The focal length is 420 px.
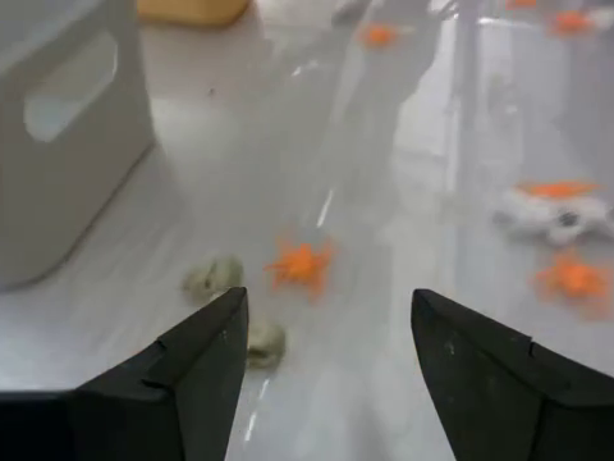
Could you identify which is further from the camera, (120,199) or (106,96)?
(120,199)

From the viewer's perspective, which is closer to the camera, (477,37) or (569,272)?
(569,272)

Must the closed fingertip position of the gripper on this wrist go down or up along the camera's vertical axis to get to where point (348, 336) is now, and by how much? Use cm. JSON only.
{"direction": "down", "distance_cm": 1.9}

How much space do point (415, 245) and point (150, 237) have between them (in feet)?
0.38

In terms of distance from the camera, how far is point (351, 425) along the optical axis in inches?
5.25

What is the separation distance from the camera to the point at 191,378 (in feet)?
0.20

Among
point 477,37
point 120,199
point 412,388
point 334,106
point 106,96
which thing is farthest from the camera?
point 477,37

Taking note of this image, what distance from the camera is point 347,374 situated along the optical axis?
144mm

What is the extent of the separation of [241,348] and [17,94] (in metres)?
0.11

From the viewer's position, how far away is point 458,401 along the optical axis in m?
0.08

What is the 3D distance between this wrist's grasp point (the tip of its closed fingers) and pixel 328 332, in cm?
4.9

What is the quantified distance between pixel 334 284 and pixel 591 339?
0.10 meters

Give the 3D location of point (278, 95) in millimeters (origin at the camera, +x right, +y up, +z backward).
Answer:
(-18, 85, -260)

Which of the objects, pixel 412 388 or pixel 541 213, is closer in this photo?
pixel 412 388

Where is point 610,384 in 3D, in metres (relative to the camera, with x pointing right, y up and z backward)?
(0.045, -0.023, -0.062)

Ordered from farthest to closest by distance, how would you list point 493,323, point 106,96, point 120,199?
point 120,199 → point 106,96 → point 493,323

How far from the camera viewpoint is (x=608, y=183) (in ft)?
0.70

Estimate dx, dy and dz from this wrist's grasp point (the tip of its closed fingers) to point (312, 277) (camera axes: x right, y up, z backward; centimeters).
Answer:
(-0.4, 0.1, -6.1)

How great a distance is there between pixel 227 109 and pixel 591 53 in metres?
0.27

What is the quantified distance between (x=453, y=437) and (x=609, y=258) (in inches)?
5.57

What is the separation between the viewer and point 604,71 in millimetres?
288

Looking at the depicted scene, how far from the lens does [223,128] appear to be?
236mm

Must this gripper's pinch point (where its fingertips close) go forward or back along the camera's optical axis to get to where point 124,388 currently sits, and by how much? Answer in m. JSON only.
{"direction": "back", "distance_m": 0.053}

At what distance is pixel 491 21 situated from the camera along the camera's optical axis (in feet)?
1.11

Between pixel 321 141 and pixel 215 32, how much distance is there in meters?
0.16

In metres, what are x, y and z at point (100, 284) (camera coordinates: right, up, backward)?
(-0.084, -0.022, -0.166)

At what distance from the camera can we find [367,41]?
0.31m
